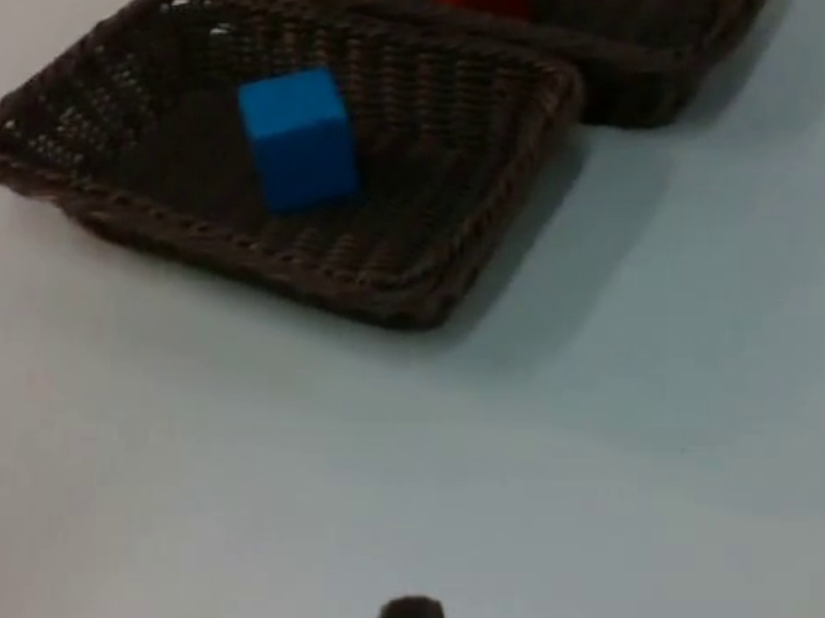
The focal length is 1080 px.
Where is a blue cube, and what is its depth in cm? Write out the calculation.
Pixel: (294, 116)
Edges: (284, 77), (319, 204)
Size in pixels = sqrt((319 - 284)^2 + (204 - 77)^2) = 132 px
Physical size ≈ 6.9 cm
Distance from the camera = focal length * physical size / size in pixels = 1080 * 6.9 / 132 = 56.5 cm
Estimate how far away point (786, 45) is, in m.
0.678
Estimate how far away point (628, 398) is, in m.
0.505
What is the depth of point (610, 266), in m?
0.563
